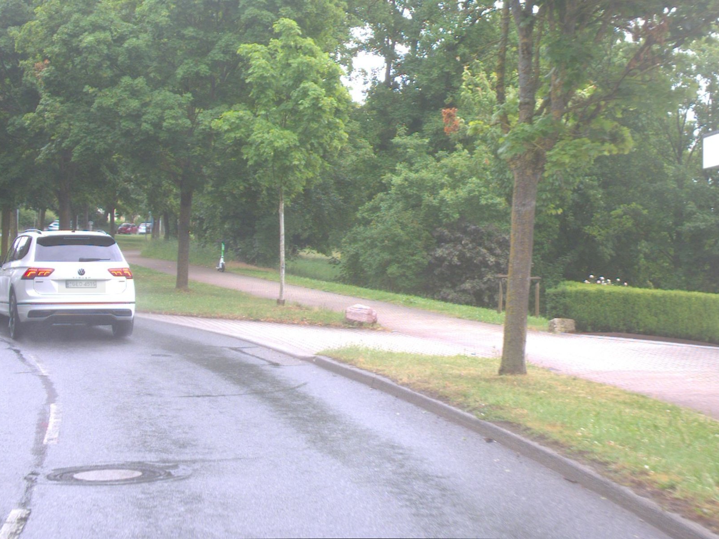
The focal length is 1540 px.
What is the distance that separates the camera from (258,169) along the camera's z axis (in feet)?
116

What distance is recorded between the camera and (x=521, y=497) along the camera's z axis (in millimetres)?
9250

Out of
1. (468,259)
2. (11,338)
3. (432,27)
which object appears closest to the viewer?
(11,338)

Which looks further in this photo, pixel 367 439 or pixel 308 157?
pixel 308 157

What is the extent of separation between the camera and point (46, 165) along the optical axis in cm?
4486

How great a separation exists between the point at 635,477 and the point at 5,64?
38103 millimetres

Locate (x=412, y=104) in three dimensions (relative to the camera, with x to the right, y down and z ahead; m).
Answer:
(2.14, -6.56, 61.55)

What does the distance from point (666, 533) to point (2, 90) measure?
40012 millimetres

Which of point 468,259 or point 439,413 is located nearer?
point 439,413

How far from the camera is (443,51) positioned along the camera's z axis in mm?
61933

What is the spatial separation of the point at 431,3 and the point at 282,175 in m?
31.5

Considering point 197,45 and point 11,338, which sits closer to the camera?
point 11,338

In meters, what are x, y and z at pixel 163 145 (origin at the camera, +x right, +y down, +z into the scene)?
(-4.37, -2.75, 34.34)

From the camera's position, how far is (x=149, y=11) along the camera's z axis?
38.6 meters

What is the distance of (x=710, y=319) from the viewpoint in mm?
32102

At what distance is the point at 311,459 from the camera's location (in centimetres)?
1084

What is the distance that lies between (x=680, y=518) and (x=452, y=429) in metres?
4.49

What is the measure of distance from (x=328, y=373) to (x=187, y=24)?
62.8 feet

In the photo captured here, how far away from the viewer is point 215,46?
3535 cm

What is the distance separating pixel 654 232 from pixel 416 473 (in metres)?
65.4

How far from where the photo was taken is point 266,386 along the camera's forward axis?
52.5ft

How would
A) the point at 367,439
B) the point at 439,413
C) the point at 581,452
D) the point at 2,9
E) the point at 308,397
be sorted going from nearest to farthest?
the point at 581,452
the point at 367,439
the point at 439,413
the point at 308,397
the point at 2,9

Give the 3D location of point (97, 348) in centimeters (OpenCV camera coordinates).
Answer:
(-372, 112, 2188)
